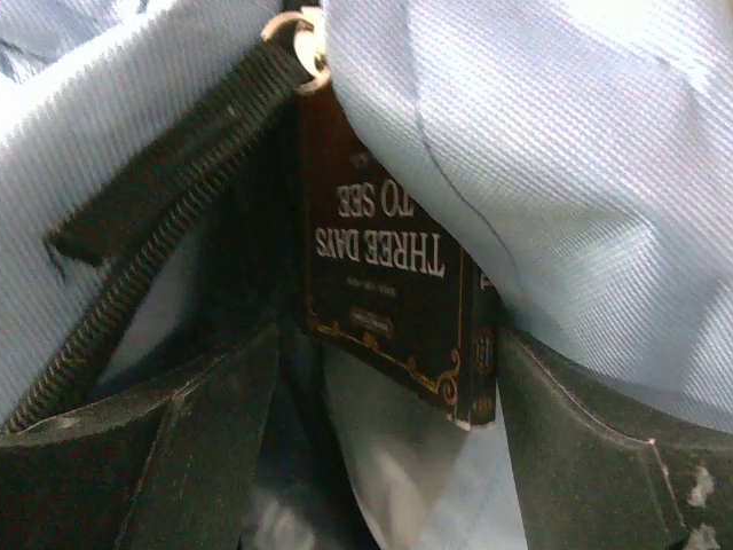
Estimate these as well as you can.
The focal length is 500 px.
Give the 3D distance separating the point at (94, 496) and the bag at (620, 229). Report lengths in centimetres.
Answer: 8.8 centimetres
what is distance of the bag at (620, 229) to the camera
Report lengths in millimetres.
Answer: 84 millimetres
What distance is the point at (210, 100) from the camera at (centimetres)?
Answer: 8.9 centimetres
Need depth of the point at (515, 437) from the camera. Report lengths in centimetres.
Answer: 11.5 centimetres
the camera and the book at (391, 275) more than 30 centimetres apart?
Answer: No
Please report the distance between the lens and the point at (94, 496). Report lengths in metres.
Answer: 0.064 metres
